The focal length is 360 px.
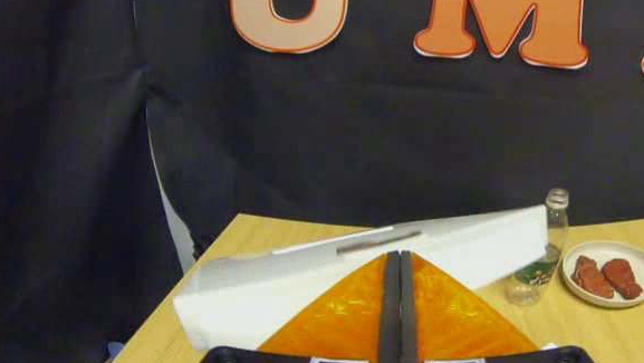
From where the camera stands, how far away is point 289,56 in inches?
27.45

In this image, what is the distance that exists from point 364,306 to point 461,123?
2.037ft

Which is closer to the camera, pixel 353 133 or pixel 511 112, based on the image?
pixel 511 112

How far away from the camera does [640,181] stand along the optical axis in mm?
590

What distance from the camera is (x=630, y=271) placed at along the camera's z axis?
1.406 ft

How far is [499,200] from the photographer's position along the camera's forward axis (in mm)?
707

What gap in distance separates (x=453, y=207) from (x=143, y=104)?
803mm

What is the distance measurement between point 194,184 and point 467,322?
952mm

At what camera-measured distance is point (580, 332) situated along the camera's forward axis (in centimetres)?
36.9

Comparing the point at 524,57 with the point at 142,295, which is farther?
the point at 142,295

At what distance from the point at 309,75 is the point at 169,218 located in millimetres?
664

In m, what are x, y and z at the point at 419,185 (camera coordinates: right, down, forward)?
(0.206, 0.014, 0.744)

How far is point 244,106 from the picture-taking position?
2.633 ft

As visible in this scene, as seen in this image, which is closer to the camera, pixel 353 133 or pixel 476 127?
pixel 476 127

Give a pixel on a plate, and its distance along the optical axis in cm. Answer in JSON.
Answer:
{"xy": [614, 273], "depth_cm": 43.8}

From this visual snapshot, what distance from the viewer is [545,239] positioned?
191 millimetres

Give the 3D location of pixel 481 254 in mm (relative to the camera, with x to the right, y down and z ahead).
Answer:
(83, 48, 176)

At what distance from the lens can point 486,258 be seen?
0.580 feet

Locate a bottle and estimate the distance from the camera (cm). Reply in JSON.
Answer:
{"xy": [540, 254], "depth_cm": 18.8}
